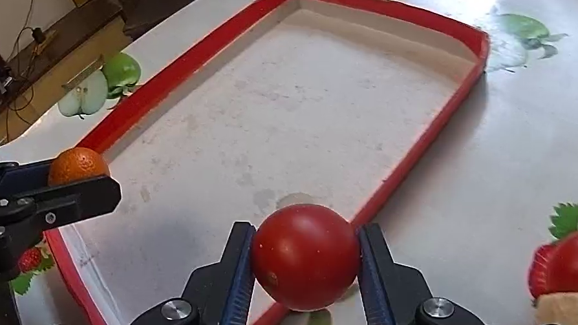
Which direction, right or left in the image, do you nudge the tomato @ <305, 253> to move it farther from the small orange fruit @ <79, 163>? right
A laser rangefinder at the camera fires one pulse that strikes both the tomato @ <305, 253> and the small orange fruit @ <79, 163>. Does the reflection off the tomato @ <305, 253> come back later? no
Suppose a bug flipped the camera feed horizontally. Would the small orange fruit @ <79, 163> then show up to the left or right of the tomato @ <305, 253>? right
Sweeping upward from the bottom border of the picture, would the small orange fruit @ <79, 163> be reached after the tomato @ <305, 253>? yes
Making a collage where they overlap and the real depth order is kept, which of the tomato @ <305, 253> or the small orange fruit @ <79, 163> goes in front? the tomato
